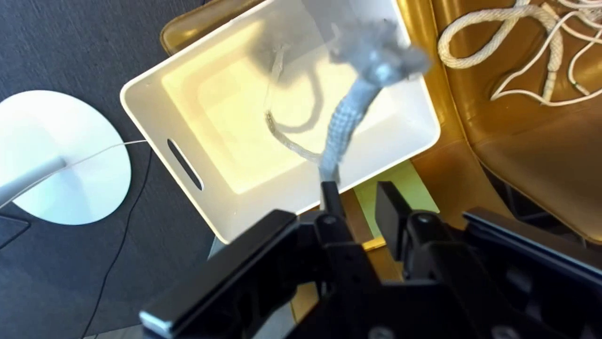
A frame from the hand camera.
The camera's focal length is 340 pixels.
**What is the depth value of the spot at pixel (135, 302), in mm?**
roughly 1597mm

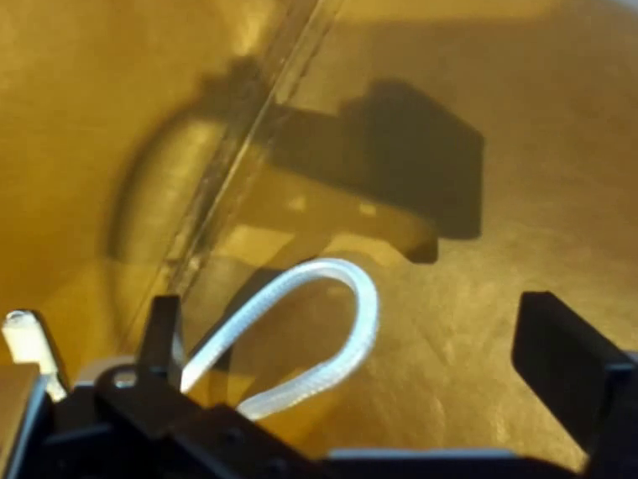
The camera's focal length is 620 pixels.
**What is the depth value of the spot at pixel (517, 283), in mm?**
roughly 218mm

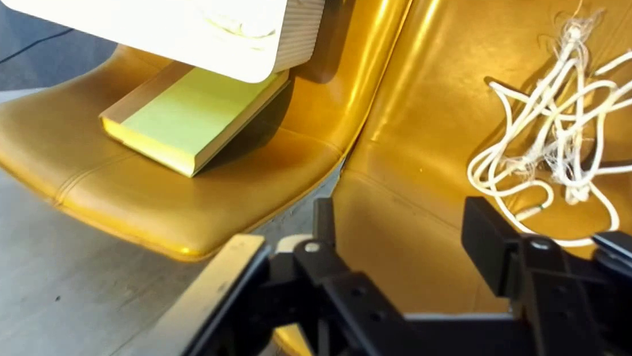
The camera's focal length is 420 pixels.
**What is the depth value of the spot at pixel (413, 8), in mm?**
roughly 508mm

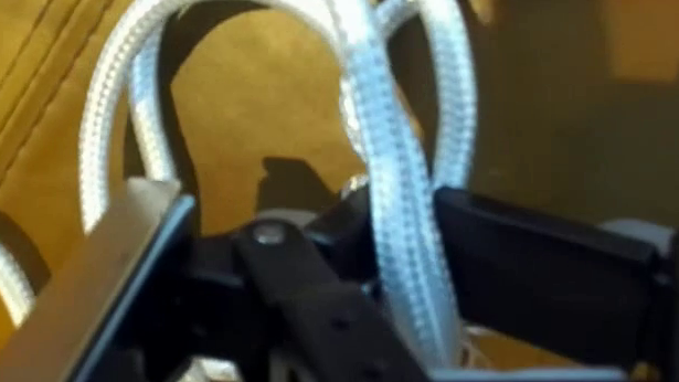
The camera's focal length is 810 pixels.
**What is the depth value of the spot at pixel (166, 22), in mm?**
roughly 178mm

